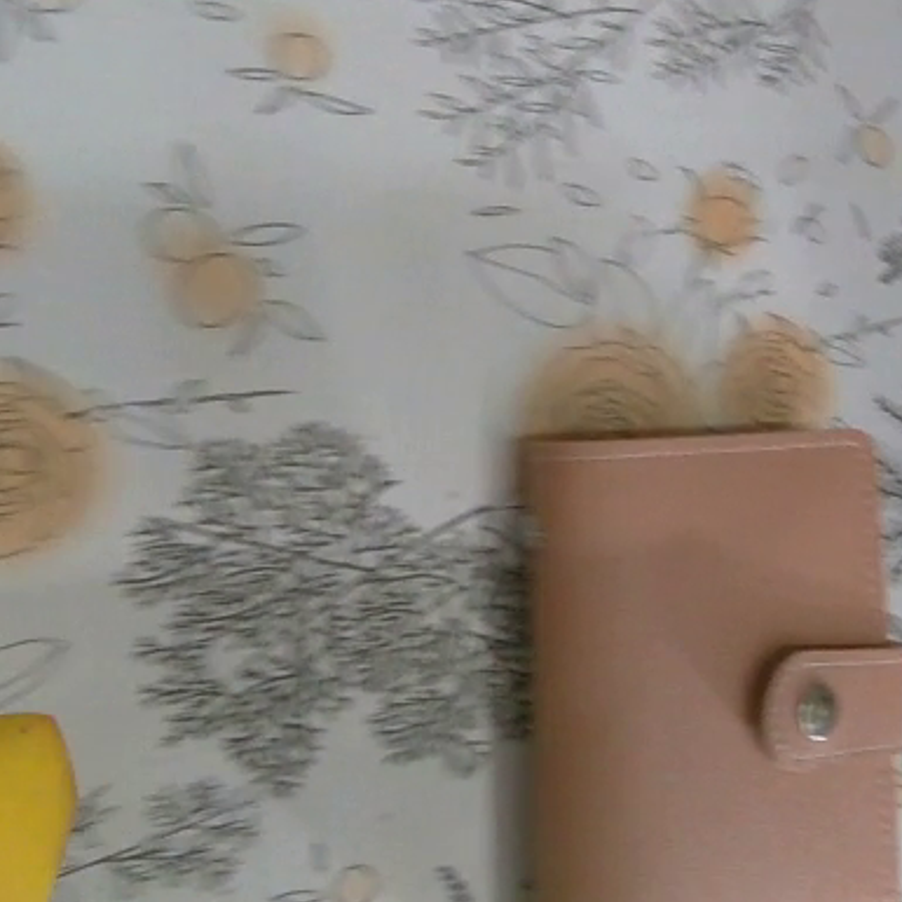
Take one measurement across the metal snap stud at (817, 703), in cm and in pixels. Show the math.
Actual size ≈ 1.1 cm
Endpoints: (817, 682), (817, 741)
Apparent size = 741 − 682 = 59 px
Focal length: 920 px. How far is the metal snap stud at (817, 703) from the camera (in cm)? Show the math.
Depth = focal length × actual size ÷ apparent size = 920 × 1.1 ÷ 59 = 17.2 cm
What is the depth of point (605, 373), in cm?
17.7
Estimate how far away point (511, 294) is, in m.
0.169
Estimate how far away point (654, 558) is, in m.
0.160
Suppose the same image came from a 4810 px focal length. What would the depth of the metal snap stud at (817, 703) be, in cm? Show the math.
Depth = focal length × actual size ÷ apparent size = 4810 × 1.1 ÷ 59 = 89.7 cm
